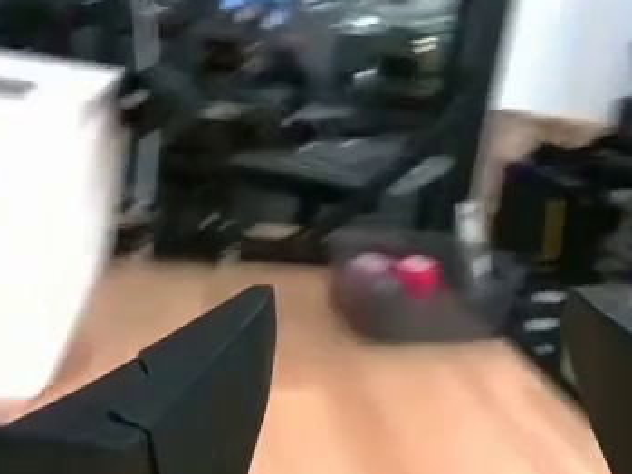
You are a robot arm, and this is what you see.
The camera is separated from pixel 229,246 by 707 mm.
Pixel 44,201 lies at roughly 388 mm from the camera.
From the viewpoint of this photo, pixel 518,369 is 539 mm away.
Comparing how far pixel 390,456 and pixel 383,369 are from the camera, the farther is pixel 383,369.
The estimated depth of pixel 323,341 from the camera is 533 mm.
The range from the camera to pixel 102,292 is 554 mm.
